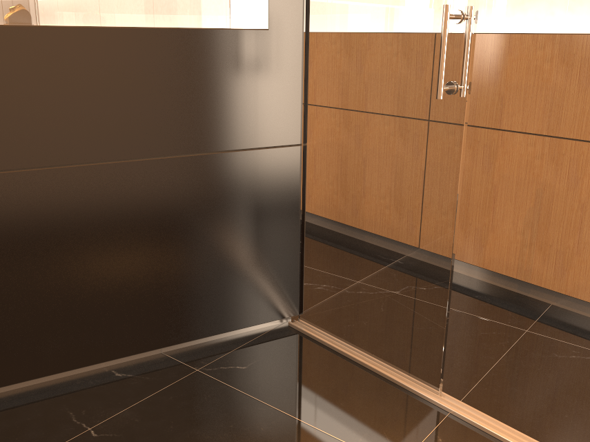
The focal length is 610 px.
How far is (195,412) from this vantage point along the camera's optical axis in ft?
7.91

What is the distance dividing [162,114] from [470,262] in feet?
7.03

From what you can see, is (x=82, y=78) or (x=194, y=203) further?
(x=194, y=203)

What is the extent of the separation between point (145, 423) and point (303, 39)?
5.74ft

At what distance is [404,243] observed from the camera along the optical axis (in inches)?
98.9

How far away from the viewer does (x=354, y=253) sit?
8.99 ft

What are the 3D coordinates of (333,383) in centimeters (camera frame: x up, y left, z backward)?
(-69, -17, -263)

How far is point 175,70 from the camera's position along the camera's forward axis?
8.14 ft

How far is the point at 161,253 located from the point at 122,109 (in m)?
0.64

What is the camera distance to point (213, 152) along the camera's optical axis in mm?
2665

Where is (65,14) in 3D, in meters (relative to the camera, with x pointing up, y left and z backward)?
(0.76, 0.84, -2.22)

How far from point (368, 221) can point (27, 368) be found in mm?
1539

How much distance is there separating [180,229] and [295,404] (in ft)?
2.91

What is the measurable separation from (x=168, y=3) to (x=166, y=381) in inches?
61.4

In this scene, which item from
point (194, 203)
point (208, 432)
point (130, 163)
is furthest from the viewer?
point (194, 203)

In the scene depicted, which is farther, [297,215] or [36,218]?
[297,215]

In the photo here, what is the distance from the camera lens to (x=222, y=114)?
2635mm

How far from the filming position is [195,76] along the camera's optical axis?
253 centimetres

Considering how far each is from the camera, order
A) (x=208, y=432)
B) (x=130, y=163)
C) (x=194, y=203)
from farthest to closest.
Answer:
(x=194, y=203)
(x=130, y=163)
(x=208, y=432)

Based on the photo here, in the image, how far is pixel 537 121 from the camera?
3253 millimetres

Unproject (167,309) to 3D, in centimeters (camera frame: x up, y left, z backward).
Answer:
(-40, 57, -274)

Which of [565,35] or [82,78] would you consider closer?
[82,78]

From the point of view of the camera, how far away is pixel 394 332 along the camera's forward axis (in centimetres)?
264
